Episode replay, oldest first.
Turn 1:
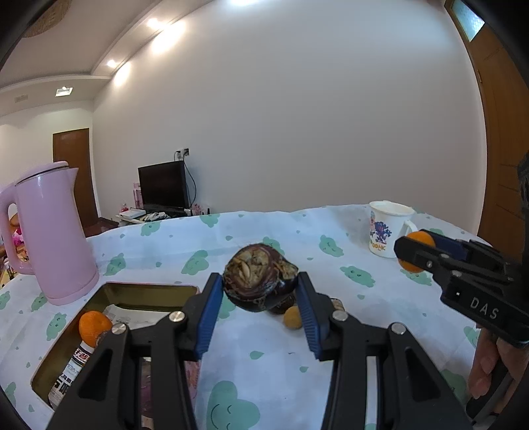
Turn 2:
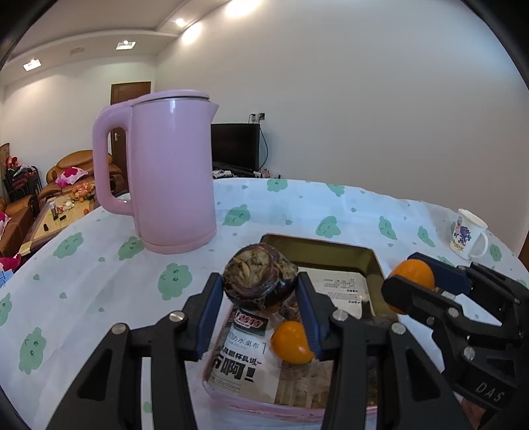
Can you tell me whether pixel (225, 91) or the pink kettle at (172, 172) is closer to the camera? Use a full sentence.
When pixel (225, 91) and the pink kettle at (172, 172) are compared by distance to the camera, the closer is the pink kettle at (172, 172).

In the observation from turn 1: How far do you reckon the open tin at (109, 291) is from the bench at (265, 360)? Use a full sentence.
Measured in 3D, the distance from the open tin at (109, 291) to the bench at (265, 360) is 22.1 centimetres.

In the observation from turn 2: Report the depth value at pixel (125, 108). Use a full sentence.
The image puts pixel (125, 108) at a depth of 18.7 centimetres.

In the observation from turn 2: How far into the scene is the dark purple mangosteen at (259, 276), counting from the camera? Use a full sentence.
Along the camera's viewing axis, the dark purple mangosteen at (259, 276) is 10.6 centimetres out.

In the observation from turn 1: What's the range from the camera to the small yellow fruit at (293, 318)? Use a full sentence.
The image puts the small yellow fruit at (293, 318) at a depth of 20.3 centimetres.

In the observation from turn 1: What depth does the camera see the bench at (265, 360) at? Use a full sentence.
From where the picture was taken, the bench at (265, 360) is about 16.6 centimetres away.

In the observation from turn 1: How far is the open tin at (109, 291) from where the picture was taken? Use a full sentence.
The camera is separated from the open tin at (109, 291) by 21.2 centimetres.

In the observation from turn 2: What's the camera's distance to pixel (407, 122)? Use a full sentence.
Seen from the camera, pixel (407, 122) lies at a depth of 91.6 centimetres.

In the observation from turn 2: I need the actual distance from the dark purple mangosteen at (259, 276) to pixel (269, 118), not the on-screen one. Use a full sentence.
The distance from the dark purple mangosteen at (259, 276) to pixel (269, 118) is 181.3 centimetres.

